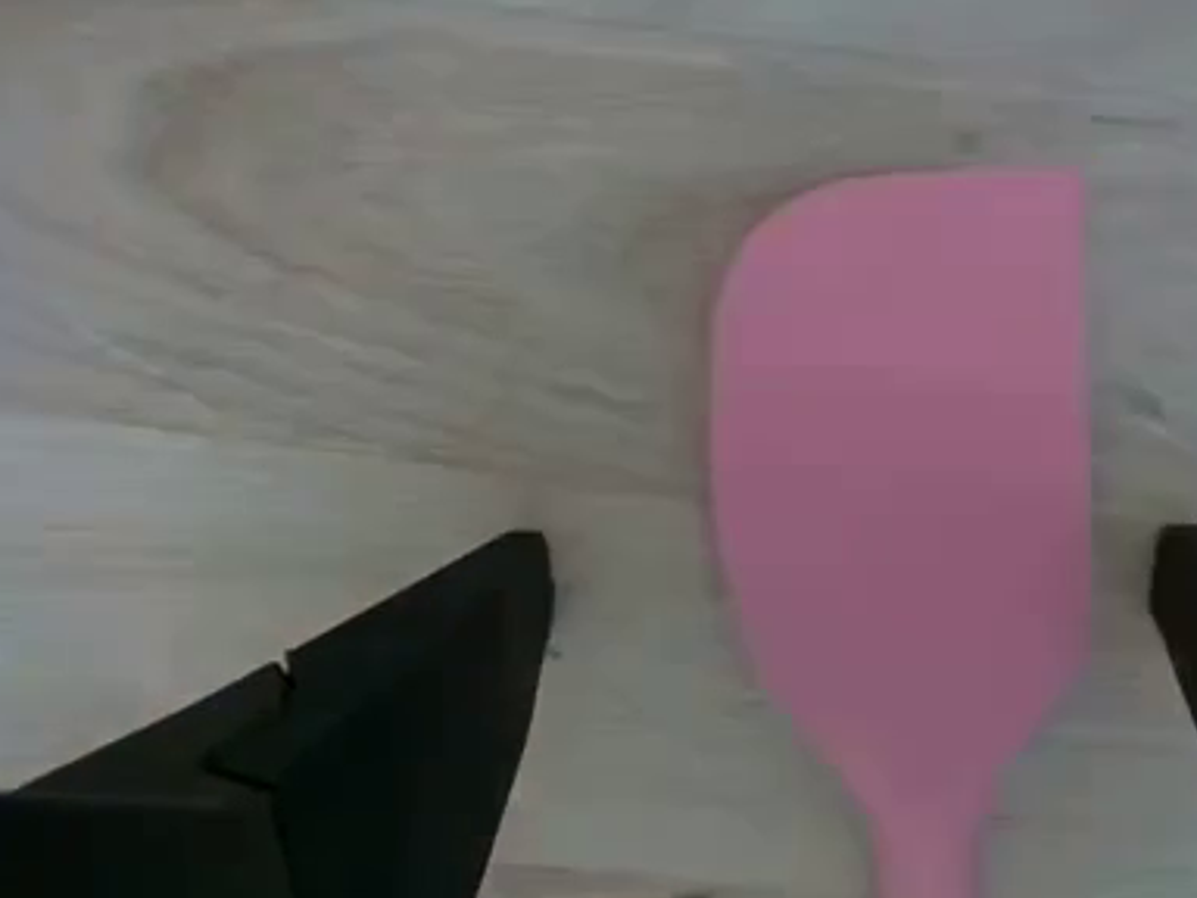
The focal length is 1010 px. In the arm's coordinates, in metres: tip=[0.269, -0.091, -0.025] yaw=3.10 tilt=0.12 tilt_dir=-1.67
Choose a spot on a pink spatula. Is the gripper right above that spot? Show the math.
Pink spatula: pixel (899, 491)
Where the gripper would land: (843, 563)
Offset right in the picture ≈ 0.003 m
Offset up in the picture ≈ 0.013 m
Picture right, in the arm's axes = (cos(yaw), sin(yaw)) = (cos(3.10), sin(3.10)) = (-0.999, 0.042)
Picture up, in the arm's axes = (-sin(yaw), cos(yaw)) = (-0.042, -0.999)
Move = offset right * picture right + offset up * picture up = 0.003 * (-0.999, 0.042) + 0.013 * (-0.042, -0.999) = (-0.004, -0.013) m
Goal = tip + move = (0.269, -0.091) + (-0.004, -0.013) = (0.265, -0.104) m
Distance to move = sqrt((-0.004)^2 + (-0.013)^2) = 0.014 m
Lined up (within 0.02 m)? 0.014 < 0.02, so yes
